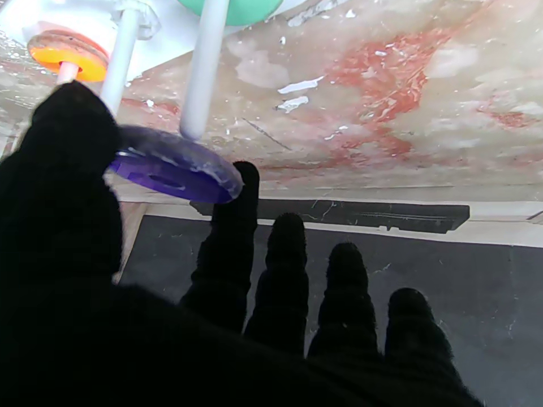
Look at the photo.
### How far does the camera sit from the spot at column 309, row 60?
21.7cm

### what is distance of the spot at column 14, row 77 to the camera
27.5cm

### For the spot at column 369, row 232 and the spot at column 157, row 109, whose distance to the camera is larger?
the spot at column 369, row 232

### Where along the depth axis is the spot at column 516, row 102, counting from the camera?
24.1cm

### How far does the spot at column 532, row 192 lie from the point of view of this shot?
39.8cm

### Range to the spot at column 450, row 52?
19.7cm

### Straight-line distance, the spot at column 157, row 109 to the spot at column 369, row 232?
40.0cm

